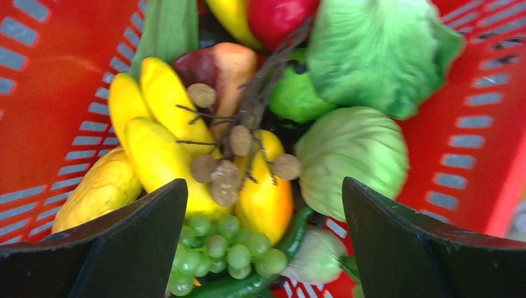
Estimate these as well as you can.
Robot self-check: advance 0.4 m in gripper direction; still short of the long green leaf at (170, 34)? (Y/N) N
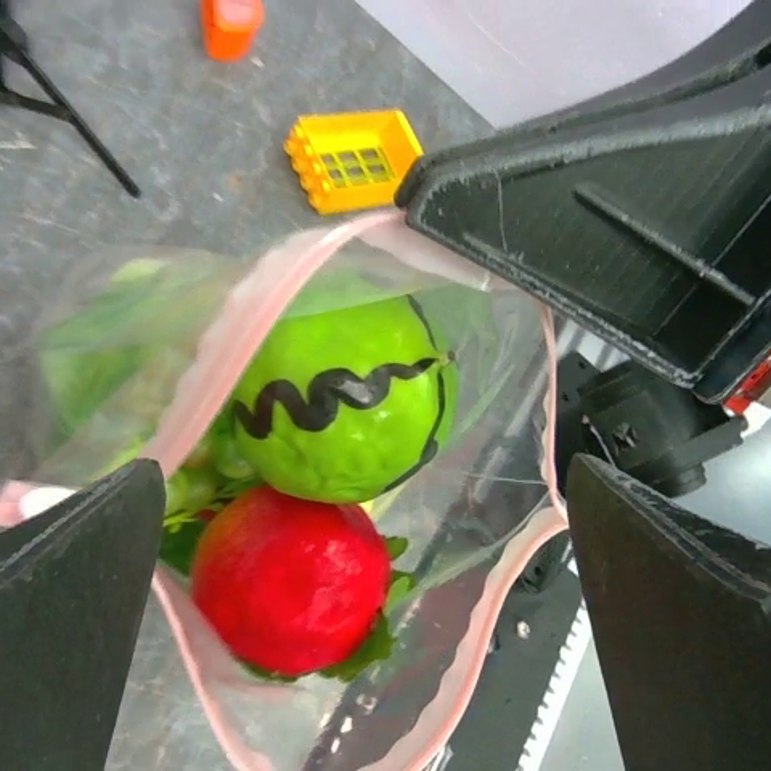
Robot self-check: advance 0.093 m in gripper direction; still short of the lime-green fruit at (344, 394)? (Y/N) N
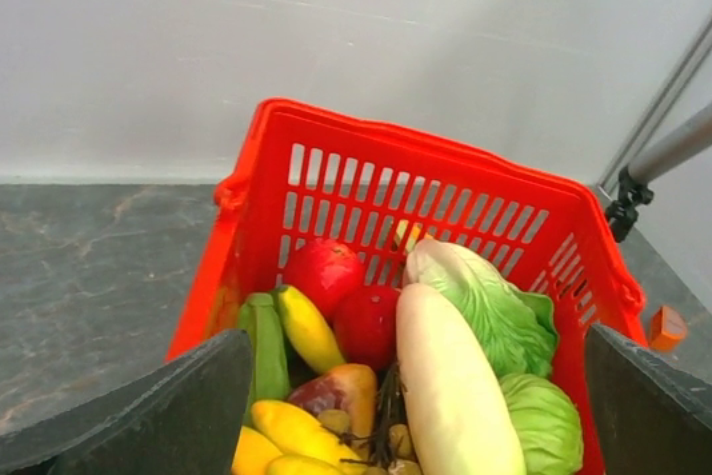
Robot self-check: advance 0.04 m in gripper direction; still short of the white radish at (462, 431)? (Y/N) Y
